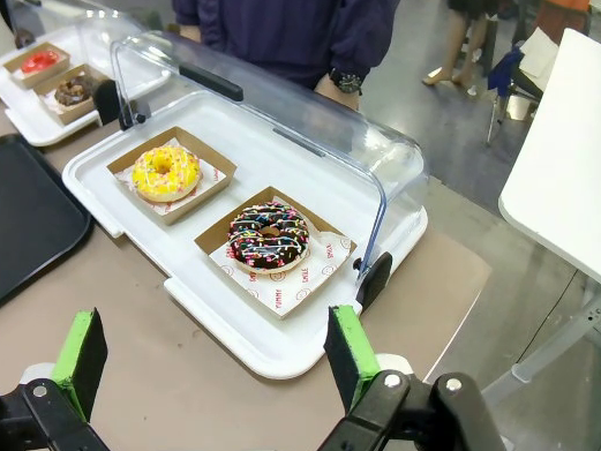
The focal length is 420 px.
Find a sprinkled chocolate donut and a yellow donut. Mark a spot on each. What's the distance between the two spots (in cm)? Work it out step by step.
Sprinkled chocolate donut: at (268, 235), depth ≈ 46.9 cm
Yellow donut: at (167, 174), depth ≈ 55.5 cm
Difference in the image plane ≈ 14.8 cm
Depth difference = 55.5 − 46.9 = 8.6 cm
Straight-line distance = √(difference in the image plane² + depth difference²) = √(14.8² + 8.6²) = 17.1 cm
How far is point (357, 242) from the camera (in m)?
0.501
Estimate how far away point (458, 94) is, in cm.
237.8
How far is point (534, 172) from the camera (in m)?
0.584
